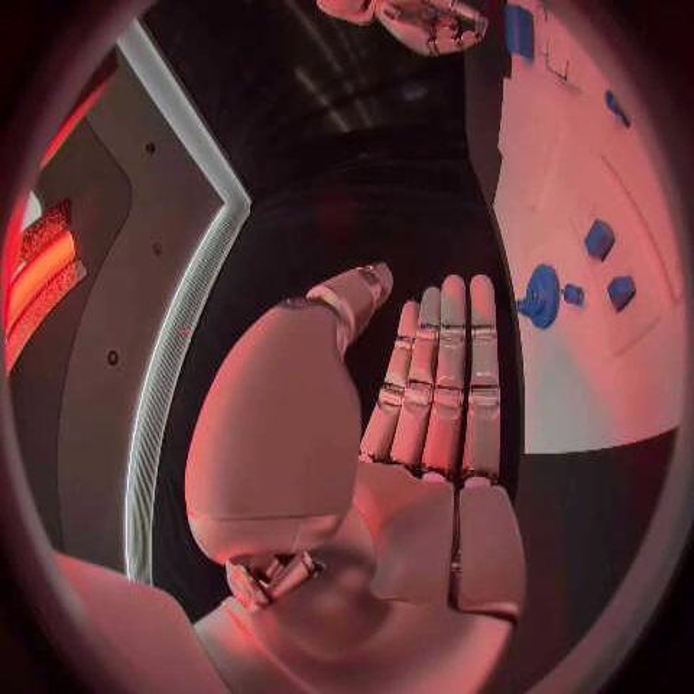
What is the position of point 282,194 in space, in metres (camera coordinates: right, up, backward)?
(-0.500, 0.922, -1.258)

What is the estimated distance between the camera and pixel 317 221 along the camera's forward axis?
39.46 inches

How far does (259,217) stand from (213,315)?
67.9 centimetres

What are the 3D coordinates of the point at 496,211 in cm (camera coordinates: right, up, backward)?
(30.3, 22.4, -29.9)

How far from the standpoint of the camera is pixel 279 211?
1.183m

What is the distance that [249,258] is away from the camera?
44.89 inches

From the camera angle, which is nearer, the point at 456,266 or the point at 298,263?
the point at 456,266

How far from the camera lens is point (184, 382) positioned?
103.0 cm

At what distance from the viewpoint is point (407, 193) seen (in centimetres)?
85.2

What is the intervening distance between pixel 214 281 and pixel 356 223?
1.095 metres

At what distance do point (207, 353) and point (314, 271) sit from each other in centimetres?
77.7

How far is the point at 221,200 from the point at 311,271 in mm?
1170

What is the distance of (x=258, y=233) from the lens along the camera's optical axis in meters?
1.201

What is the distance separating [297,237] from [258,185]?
28.33 inches

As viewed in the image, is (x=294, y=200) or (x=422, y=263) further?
(x=294, y=200)

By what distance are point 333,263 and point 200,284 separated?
1.055 m

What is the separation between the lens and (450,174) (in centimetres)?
80.3

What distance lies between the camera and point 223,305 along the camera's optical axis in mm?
1093

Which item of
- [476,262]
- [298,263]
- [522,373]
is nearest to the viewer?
[522,373]

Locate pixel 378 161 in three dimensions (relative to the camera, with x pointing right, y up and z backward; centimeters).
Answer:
(17.7, 91.7, -99.4)

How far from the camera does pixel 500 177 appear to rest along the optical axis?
0.251 meters

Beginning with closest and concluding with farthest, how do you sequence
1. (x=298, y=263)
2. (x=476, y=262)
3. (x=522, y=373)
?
(x=522, y=373) → (x=476, y=262) → (x=298, y=263)

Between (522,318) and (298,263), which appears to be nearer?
(522,318)
